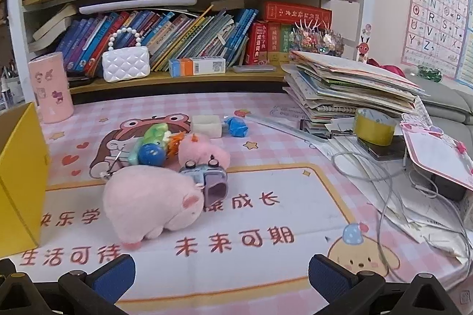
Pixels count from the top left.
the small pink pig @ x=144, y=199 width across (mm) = 99
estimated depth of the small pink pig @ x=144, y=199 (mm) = 261
